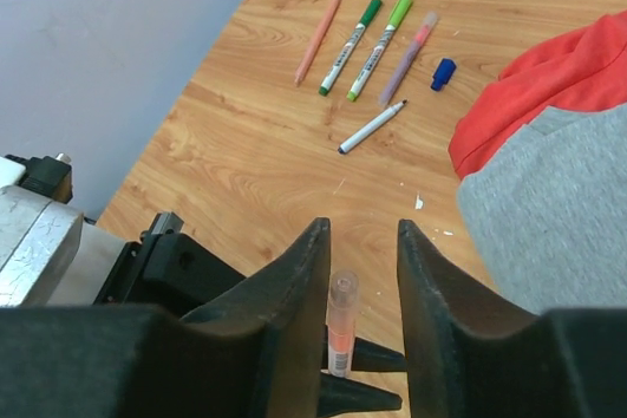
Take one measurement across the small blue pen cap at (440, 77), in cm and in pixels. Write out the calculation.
Physical size ≈ 3.5 cm
Endpoints: (434, 90), (450, 59)
Size in pixels = √((450 − 434)² + (90 − 59)²) = 35 px
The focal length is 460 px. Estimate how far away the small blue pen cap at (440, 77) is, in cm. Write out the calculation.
Distance = focal length × physical size / size in pixels = 460 × 3.5 / 35 = 46.0 cm
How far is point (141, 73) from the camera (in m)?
0.717
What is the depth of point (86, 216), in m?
0.715
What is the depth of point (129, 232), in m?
0.622
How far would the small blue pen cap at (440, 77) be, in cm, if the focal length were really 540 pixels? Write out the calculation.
Distance = focal length × physical size / size in pixels = 540 × 3.5 / 35 = 54.0 cm
